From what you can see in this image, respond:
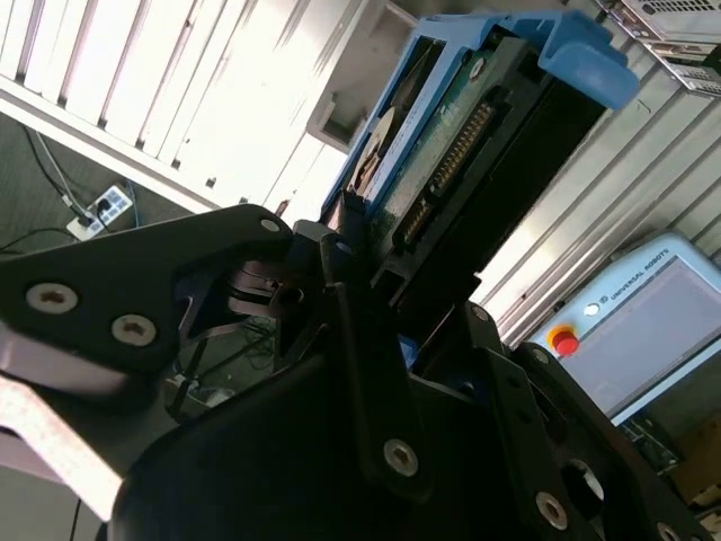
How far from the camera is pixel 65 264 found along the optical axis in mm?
72

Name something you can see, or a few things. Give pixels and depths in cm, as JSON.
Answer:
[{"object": "disk", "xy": [473, 135], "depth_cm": 10.6}]

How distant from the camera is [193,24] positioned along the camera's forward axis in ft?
1.356

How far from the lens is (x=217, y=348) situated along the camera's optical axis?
63.72 inches

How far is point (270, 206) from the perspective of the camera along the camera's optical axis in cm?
50.6

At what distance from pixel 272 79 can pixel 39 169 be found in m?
1.237

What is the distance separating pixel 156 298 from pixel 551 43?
3.61 inches

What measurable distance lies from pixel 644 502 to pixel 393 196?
0.324ft

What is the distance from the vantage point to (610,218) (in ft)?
1.712

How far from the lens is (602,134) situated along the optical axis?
1.546ft

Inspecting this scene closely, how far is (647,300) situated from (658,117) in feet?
0.704

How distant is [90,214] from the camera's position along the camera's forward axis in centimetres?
135.6

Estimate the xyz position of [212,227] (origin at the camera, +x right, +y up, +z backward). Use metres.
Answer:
(-0.032, 0.009, -0.099)

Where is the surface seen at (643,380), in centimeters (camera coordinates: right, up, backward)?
(39.2, -15.4, -60.8)

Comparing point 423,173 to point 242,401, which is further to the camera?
point 423,173

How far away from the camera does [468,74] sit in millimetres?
126

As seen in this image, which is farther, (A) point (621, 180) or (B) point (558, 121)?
(A) point (621, 180)

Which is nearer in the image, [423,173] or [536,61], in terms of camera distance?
[536,61]
